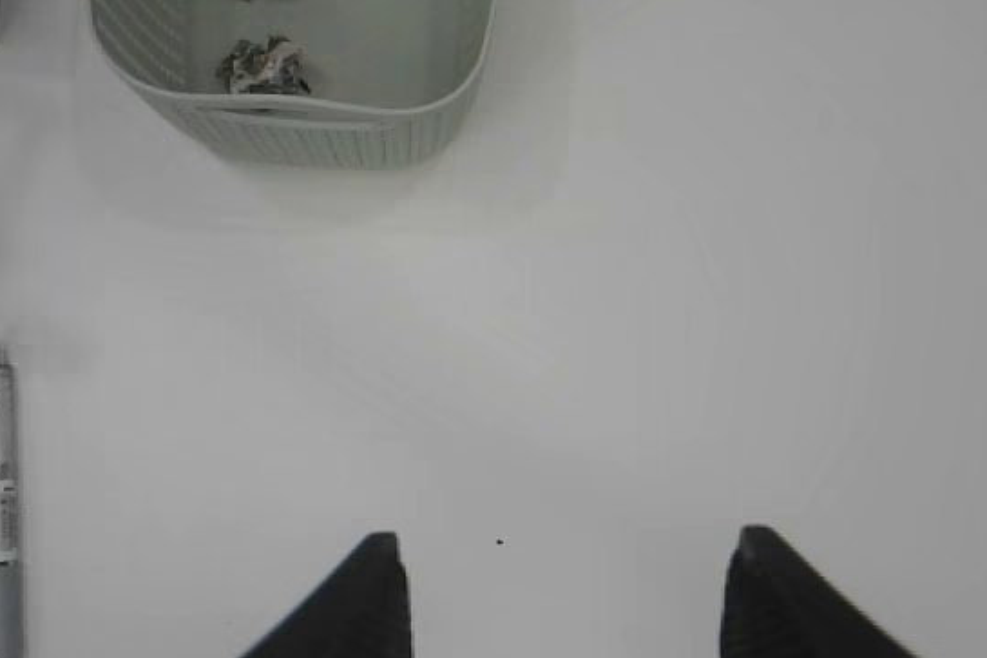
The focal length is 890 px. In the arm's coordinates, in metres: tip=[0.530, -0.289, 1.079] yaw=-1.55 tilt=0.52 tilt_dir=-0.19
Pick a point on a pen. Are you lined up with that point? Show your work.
Pen: at (2, 416)
Where the gripper would land: (473, 472)
Gap right in the picture ≈ -0.200 m
Gap up in the picture ≈ 0.026 m
Picture right, in the arm's axes = (cos(yaw), sin(yaw)) = (cos(-1.55), sin(-1.55)) = (0.021, -1.000)
Picture up, in the arm's axes = (-sin(yaw), cos(yaw)) = (1.000, 0.021)
Move = gap right · picture right + gap up · picture up = -0.200 · (0.021, -1.000) + 0.026 · (1.000, 0.021) = (0.022, 0.201) m
Target = tip + move = (0.530, -0.289) + (0.022, 0.201) = (0.552, -0.088) m
Distance to move = √(0.022² + 0.201²) = 0.202 m
Lined up (within 0.02 m)? 0.202 ≥ 0.02, so no
